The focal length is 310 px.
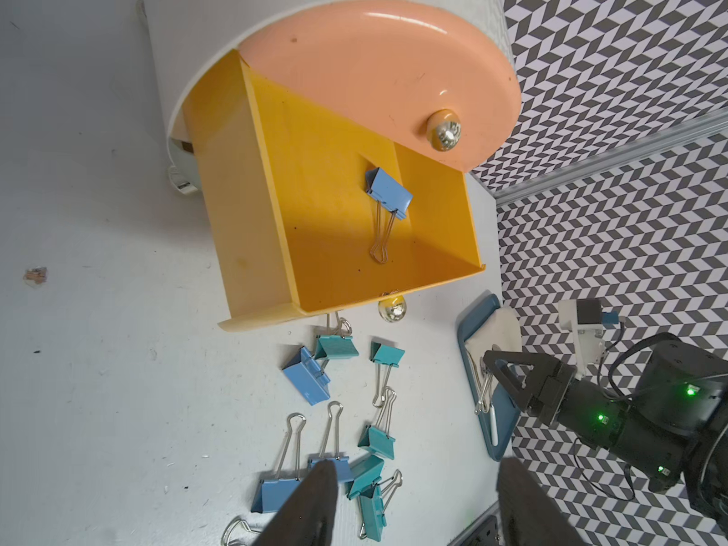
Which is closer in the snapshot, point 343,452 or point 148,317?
point 148,317

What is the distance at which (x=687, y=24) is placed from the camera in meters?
0.432

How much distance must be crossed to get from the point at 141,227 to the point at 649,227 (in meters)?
0.912

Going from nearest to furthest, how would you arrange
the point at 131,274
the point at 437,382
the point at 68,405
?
the point at 68,405, the point at 131,274, the point at 437,382

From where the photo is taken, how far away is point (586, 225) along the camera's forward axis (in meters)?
0.725

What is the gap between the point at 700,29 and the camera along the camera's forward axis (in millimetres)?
435

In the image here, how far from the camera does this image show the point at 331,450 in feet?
1.126

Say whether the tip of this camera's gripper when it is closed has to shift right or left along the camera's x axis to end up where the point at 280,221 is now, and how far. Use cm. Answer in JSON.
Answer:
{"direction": "left", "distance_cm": 5.0}

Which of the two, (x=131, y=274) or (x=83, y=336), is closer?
(x=83, y=336)

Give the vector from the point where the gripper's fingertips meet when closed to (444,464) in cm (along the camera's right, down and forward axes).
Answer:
(12.4, 24.6, 39.3)

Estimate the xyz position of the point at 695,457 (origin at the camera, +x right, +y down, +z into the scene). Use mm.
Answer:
(294, 153, 226)

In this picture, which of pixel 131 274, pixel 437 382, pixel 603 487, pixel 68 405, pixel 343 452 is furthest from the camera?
pixel 603 487

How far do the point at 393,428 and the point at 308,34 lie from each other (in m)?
0.416

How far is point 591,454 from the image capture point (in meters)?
0.633

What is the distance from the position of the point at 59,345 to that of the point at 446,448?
19.54 inches

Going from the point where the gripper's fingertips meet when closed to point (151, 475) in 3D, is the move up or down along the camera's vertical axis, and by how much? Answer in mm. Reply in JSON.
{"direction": "down", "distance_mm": 83}

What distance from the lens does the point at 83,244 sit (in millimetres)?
240

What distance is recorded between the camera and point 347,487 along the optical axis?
1.142 ft

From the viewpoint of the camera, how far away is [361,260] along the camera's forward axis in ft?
0.946

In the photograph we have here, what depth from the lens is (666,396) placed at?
233 mm

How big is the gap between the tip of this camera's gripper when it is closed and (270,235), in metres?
0.110

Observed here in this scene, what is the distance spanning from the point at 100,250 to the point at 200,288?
0.219 feet

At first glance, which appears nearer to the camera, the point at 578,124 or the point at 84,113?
the point at 84,113

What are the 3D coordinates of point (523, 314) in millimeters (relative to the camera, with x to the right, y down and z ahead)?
(448, 110, 801)

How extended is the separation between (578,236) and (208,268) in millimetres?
827

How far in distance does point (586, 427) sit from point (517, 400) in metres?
0.070

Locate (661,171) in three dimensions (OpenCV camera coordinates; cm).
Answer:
(68.5, -22.1, 63.4)
